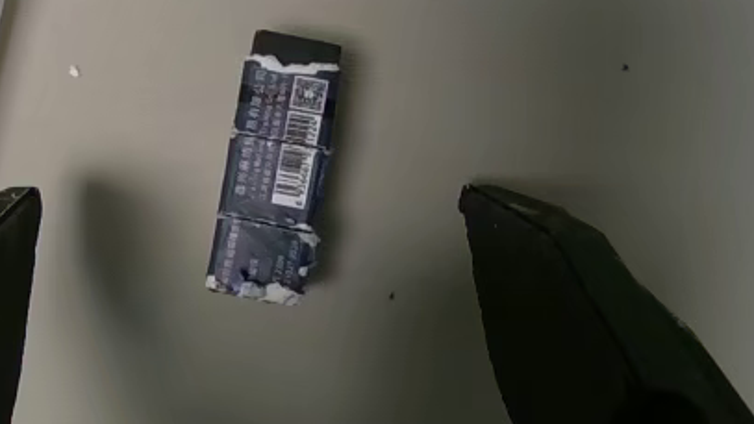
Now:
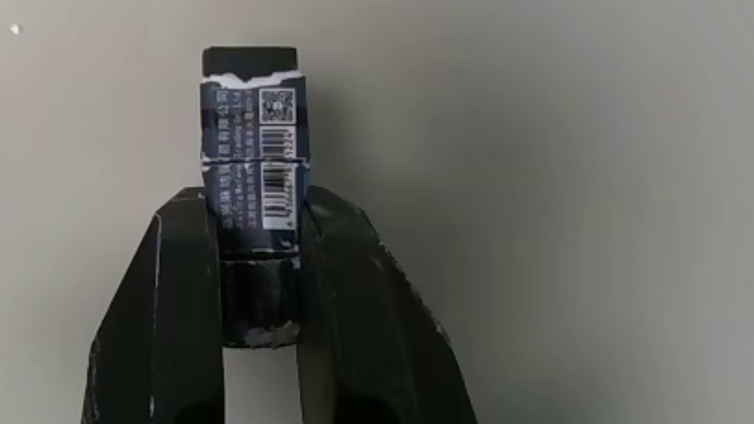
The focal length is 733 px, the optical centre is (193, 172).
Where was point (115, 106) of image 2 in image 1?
[206, 115]
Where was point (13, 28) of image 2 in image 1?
[71, 70]
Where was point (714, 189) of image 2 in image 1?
out of view
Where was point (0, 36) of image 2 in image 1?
[59, 84]
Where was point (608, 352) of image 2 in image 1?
out of view
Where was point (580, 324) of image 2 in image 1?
out of view
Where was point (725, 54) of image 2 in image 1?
out of view
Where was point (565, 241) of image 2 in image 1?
out of view
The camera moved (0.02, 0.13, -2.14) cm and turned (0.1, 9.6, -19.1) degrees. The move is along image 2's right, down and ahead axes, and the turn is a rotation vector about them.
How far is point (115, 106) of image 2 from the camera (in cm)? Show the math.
Match in image 1: (206, 115)
Lens distortion: small
Without the rotation = (206, 115) rotated by (-0.1, -9.6, 19.1) degrees = (103, 103)
Parallax in x = 103 − 115 = -12 px
Pixels from centre = 103 − 193 = -90 px
Depth = (focal length × move right − pixels from centre × move ahead) / parallax = (733 × 0.02 − (-90) × (-2.14)) / (-12) = (14.66 − 192.6) / (-12) = -177.94 / (-12) = 14.8 cm
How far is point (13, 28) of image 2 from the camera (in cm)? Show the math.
Match in image 1: (71, 70)
Lens distortion: small
Without the rotation = (71, 70) rotated by (-0.1, -9.6, 19.1) degrees = (-15, 11)
Parallax in x = -15 − 13 = -28 px
Pixels from centre = -15 − 193 = -208 px
Depth = (focal length × move right − pixels from centre × move ahead) / parallax = (733 × 0.02 − (-208) × (-2.14)) / (-28) = (14.66 − 445.12) / (-28) = -430.46 / (-28) = 15.4 cm
